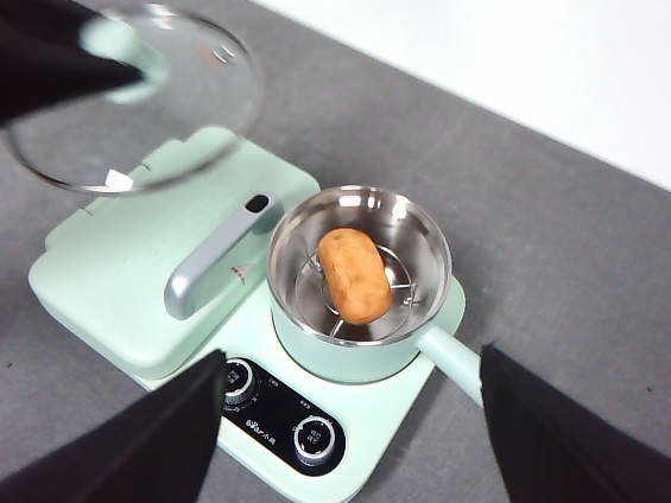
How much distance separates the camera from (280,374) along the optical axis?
0.482 metres

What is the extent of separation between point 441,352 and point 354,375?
0.078 metres

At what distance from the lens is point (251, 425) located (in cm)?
45.6

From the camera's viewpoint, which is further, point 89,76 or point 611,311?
point 611,311

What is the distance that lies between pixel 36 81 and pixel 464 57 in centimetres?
60.5

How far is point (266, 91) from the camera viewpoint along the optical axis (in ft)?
2.554

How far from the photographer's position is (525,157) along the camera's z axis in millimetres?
728

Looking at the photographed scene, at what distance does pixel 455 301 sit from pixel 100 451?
1.563 feet

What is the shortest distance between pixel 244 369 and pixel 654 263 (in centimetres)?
50.1

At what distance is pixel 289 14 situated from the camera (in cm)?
88.7

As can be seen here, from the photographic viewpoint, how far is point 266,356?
0.491 m

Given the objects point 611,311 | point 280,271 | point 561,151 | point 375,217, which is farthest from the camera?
point 561,151

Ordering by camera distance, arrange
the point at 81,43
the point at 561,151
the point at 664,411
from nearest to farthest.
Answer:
1. the point at 81,43
2. the point at 664,411
3. the point at 561,151

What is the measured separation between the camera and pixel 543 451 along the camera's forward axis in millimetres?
89

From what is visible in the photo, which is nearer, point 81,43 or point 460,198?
point 81,43

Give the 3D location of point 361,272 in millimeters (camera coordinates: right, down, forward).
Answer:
(22, 17, 446)

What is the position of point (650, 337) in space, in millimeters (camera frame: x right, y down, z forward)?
(344, 94, 581)

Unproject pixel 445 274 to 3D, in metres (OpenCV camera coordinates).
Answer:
(0.090, 0.019, 0.436)

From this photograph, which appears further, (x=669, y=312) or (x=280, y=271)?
(x=669, y=312)

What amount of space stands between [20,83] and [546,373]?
0.516 metres

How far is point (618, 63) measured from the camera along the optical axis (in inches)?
25.29

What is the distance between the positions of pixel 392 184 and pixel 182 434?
612 mm

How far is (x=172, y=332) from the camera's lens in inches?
18.30
